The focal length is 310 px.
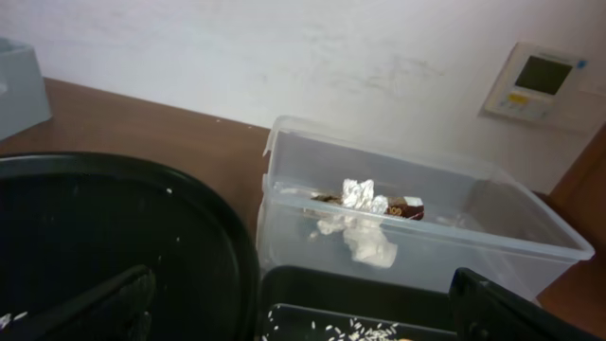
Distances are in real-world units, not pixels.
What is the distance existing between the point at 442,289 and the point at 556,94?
0.494m

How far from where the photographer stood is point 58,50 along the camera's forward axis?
0.565m

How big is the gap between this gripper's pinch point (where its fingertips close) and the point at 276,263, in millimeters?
209

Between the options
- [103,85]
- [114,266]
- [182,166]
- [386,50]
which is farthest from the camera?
[103,85]

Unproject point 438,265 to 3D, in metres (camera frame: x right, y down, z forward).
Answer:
(0.130, 0.091, 0.287)

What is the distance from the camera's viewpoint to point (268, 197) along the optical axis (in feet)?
0.805

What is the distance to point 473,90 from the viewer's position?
572mm

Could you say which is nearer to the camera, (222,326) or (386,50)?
(222,326)

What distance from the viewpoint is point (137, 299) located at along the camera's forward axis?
0.086 m

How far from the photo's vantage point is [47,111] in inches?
18.16

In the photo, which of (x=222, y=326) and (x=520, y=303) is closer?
(x=520, y=303)

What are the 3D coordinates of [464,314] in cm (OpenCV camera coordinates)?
(4.7, 4.1, 8.7)

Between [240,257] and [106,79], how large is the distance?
1.636 ft

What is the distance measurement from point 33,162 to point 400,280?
421 mm

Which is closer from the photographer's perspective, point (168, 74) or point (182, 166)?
point (182, 166)

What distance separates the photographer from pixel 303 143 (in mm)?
411

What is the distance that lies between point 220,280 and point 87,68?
534mm

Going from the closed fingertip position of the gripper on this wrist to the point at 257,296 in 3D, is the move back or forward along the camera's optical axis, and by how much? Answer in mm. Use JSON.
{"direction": "forward", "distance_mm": 164}

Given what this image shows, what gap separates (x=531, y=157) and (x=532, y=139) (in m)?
0.043

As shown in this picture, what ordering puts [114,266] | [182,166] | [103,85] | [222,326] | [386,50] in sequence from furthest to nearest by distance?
[103,85], [386,50], [182,166], [114,266], [222,326]

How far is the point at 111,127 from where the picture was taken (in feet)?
1.599

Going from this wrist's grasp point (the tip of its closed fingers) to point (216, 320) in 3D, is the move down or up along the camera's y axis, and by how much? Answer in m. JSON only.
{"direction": "down", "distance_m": 0.088}

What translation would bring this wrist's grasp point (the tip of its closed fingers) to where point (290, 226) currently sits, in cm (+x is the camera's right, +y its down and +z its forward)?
(-0.8, 1.4, 16.8)

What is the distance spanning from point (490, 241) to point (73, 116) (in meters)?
0.592

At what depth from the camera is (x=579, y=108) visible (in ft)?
1.896

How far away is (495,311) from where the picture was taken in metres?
0.073

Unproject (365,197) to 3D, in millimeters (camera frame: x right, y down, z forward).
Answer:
(77, 33, 365)
